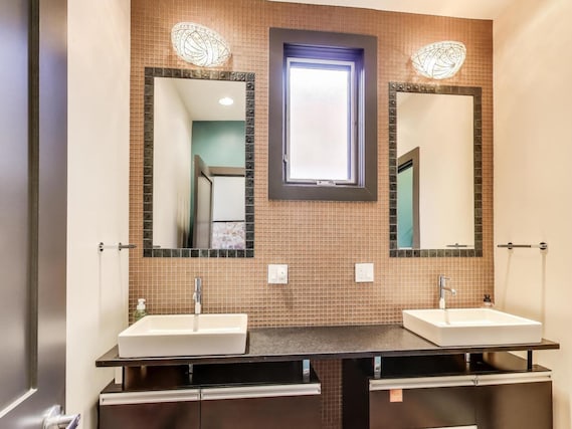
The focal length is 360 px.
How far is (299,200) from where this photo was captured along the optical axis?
204 cm

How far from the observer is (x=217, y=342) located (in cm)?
150

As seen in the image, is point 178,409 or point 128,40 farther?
point 128,40

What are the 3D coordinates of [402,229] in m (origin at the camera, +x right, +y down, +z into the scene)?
(0.70, 0.09, 2.11)

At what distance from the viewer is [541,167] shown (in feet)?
5.92

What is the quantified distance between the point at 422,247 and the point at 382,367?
2.52 feet

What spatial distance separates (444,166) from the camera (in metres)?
2.16

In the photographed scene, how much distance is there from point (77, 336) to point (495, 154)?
237cm

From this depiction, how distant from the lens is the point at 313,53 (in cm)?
214

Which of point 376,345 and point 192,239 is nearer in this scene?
point 376,345

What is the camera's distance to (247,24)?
2.04 metres

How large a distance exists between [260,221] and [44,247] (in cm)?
131

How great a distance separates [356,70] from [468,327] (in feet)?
5.13

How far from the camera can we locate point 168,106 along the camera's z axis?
2.02 metres

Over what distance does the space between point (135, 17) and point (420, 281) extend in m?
2.22

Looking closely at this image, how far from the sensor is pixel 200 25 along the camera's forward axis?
76.1 inches

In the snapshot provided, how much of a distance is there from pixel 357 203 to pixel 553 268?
1.01 metres

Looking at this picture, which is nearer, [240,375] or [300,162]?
[240,375]

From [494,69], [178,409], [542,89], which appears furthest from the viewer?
[494,69]

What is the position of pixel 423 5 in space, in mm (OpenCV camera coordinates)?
(810, -1229, 2082)

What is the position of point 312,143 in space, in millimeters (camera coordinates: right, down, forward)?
(161, -439, 2184)

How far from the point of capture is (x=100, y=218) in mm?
1519

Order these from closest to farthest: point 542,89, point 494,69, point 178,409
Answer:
1. point 178,409
2. point 542,89
3. point 494,69
